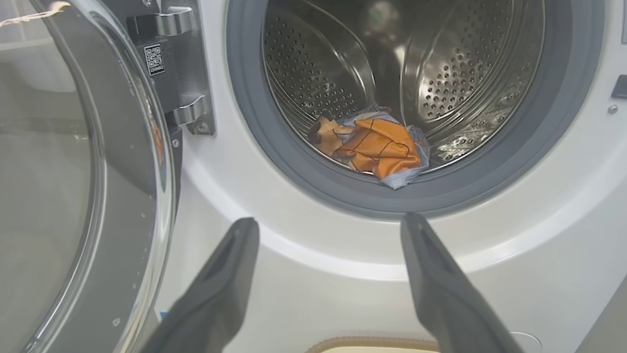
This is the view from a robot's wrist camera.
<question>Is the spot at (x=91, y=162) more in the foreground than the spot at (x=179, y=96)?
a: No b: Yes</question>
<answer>b</answer>
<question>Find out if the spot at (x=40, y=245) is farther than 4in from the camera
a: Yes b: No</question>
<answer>a</answer>
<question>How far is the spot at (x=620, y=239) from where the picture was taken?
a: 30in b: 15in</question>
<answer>b</answer>
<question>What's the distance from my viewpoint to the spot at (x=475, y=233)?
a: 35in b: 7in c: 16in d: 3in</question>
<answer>c</answer>
